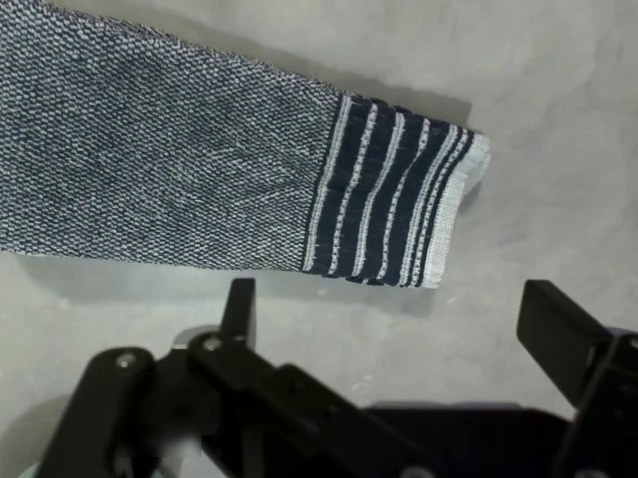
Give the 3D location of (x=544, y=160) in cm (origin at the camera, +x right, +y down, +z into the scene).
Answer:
(19.2, -6.7, 42.4)

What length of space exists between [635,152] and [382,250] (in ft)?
0.84

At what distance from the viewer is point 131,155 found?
30.0cm

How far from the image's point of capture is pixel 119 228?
0.31 m

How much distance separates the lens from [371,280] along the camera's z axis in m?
0.42

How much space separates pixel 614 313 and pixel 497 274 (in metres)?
0.16

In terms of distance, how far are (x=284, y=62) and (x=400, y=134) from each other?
0.10 meters

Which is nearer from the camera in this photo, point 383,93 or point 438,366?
point 383,93

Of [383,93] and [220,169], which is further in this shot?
[383,93]

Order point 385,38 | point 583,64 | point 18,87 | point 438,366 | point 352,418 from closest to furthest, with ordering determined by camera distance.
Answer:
point 352,418
point 18,87
point 385,38
point 583,64
point 438,366

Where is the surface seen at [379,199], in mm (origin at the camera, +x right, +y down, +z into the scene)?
(44, -29, 363)

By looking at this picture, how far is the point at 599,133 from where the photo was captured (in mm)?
425

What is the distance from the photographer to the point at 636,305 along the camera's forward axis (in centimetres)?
52.5

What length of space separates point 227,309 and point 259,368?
3.7 centimetres

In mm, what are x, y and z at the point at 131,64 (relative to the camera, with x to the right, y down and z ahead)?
(-109, -102, 280)

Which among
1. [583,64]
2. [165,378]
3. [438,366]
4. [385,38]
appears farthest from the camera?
[438,366]

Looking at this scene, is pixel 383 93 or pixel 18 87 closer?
pixel 18 87

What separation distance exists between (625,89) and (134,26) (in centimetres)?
38.3

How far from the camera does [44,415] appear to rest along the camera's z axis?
0.41 meters

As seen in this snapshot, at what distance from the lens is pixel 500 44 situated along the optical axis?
0.37 metres

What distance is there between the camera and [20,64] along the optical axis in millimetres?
262

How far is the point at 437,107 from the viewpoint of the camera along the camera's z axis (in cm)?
38.1

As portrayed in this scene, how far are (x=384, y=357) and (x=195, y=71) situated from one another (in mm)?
317
